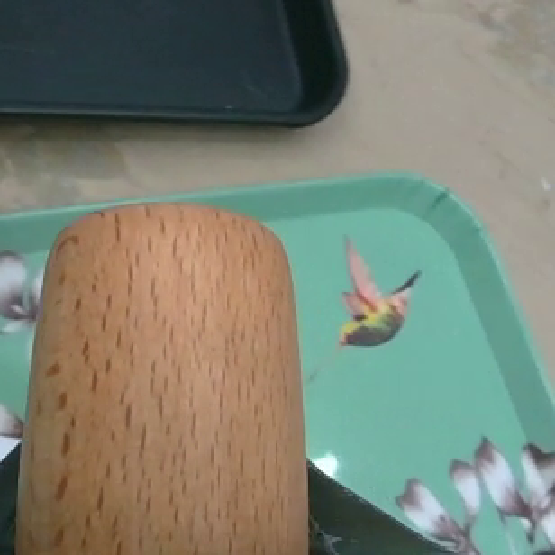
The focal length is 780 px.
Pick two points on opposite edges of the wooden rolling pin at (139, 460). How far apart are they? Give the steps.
True size ≈ 3.3 cm
Edges: (22, 460), (303, 460)
Size in pixels = 303 − 22 = 281 px
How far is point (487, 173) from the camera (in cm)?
40.8
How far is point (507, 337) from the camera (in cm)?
35.9
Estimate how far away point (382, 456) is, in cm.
32.9
